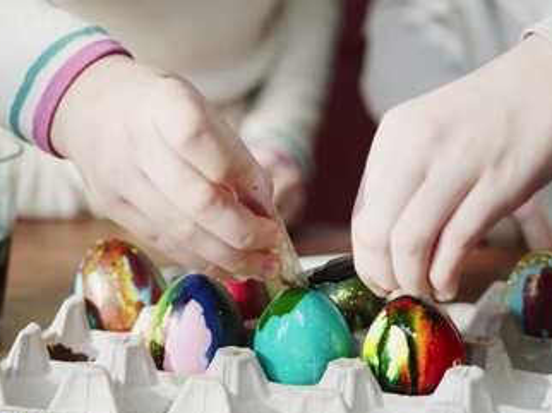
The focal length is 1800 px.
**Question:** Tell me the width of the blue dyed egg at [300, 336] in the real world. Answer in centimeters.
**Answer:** Roughly 4.5 cm.

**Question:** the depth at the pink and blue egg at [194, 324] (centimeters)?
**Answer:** I'd estimate 83.2 cm.

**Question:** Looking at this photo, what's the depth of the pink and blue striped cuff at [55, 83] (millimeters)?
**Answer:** 894 mm.

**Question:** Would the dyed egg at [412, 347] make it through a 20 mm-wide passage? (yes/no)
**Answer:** no

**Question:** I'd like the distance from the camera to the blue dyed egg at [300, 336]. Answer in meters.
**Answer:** The camera is 0.819 m from the blue dyed egg at [300, 336].

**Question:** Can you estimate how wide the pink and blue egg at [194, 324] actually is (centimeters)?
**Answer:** It's about 4.3 cm across.

